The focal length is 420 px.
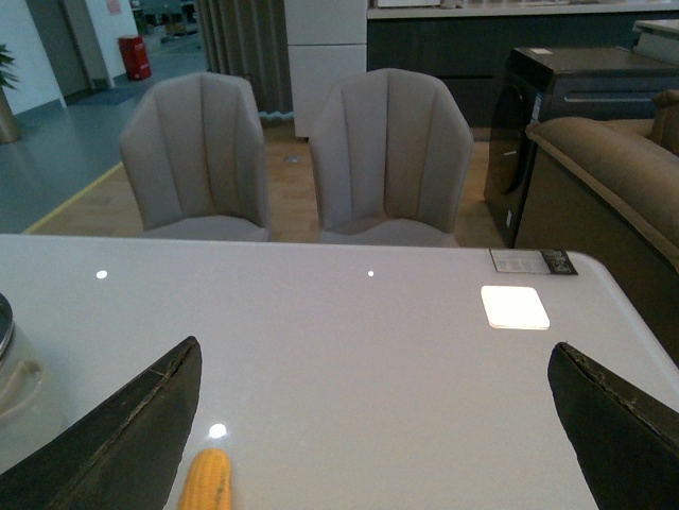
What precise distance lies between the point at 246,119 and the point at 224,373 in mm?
797

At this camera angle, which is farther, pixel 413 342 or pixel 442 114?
pixel 442 114

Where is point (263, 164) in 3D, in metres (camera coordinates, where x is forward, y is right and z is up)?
(1.197, -0.216, 0.271)

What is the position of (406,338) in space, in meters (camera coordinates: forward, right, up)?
(0.608, 0.096, -0.113)

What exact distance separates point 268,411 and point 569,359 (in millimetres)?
455

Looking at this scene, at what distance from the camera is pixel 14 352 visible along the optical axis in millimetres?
376

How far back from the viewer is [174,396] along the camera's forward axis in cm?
8.5

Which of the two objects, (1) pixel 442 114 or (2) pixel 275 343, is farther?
(1) pixel 442 114

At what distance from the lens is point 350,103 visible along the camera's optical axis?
3.703ft

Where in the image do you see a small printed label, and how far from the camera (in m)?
(533, 262), 0.759 m

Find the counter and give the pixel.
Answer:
(371, 352)

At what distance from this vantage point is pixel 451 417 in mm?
493

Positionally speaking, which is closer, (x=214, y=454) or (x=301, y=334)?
(x=214, y=454)

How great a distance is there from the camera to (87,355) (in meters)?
0.579

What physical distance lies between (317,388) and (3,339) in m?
0.327

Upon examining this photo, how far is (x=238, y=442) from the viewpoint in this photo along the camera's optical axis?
1.510 feet

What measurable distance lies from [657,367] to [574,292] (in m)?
0.164

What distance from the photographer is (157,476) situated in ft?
0.264

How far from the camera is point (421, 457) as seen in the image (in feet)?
1.481
